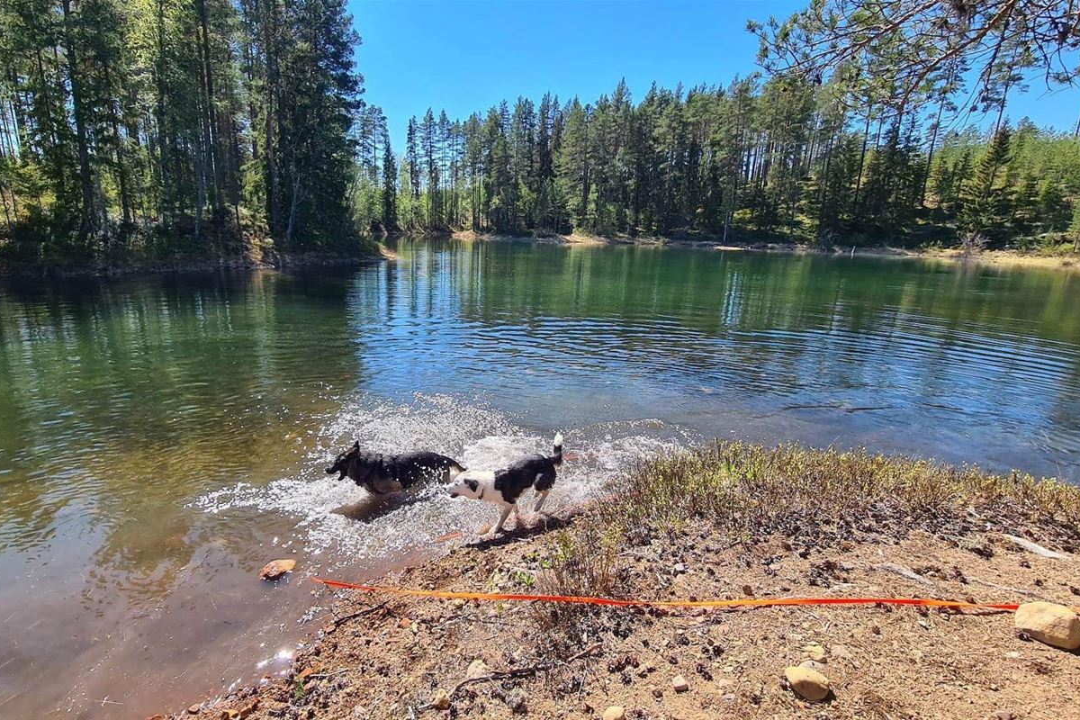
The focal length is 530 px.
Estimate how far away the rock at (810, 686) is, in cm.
333.8
